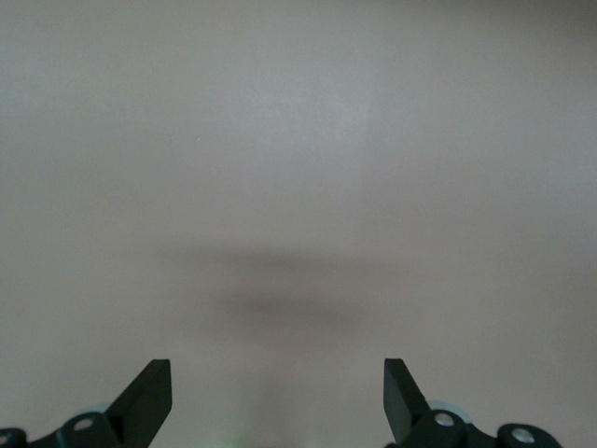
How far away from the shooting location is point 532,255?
2.013 feet

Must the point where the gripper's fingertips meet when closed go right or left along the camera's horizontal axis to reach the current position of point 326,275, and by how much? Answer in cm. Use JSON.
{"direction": "right", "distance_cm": 5.3}

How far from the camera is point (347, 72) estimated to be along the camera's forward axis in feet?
1.859

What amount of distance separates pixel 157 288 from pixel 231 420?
0.284 metres

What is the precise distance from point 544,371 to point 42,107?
3.201 feet

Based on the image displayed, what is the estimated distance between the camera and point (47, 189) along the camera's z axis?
603mm

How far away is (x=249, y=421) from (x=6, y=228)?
1.797 ft

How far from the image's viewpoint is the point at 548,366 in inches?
25.48

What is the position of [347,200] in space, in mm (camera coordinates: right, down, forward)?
(76, -46, 601)

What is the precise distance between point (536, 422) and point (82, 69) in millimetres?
1001

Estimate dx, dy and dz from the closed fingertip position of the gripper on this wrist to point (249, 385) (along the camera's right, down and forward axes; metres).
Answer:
(-0.085, 0.227, 0.495)

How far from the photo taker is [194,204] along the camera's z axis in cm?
60.5

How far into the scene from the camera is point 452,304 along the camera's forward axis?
0.630 metres

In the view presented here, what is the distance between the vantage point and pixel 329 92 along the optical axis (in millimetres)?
572

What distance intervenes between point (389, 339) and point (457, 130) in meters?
0.373

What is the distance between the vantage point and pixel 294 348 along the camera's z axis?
0.646 meters

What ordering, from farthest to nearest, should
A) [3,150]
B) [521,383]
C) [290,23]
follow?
1. [521,383]
2. [3,150]
3. [290,23]

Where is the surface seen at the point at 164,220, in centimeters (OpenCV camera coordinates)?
(-23.1, -1.2, 61.0)

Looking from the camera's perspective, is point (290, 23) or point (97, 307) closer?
point (290, 23)

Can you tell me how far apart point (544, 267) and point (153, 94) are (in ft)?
2.343

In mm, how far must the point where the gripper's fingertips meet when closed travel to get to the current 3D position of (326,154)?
465

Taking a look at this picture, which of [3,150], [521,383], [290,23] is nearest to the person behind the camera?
[290,23]

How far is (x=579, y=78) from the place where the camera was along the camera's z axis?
0.566 meters

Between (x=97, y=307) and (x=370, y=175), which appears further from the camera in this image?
(x=97, y=307)

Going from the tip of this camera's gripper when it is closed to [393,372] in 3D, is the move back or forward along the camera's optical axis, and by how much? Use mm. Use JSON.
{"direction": "back", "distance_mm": 29}

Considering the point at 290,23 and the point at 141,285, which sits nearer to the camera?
the point at 290,23

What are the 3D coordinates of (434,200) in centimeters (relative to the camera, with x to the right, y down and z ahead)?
(22.1, -4.6, 60.0)
